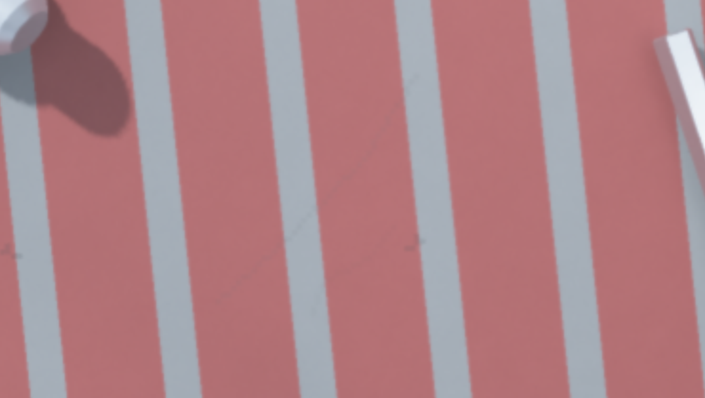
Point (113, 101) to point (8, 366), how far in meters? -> 0.039
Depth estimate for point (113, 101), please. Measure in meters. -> 0.133
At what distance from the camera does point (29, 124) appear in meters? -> 0.134
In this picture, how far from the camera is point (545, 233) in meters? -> 0.130
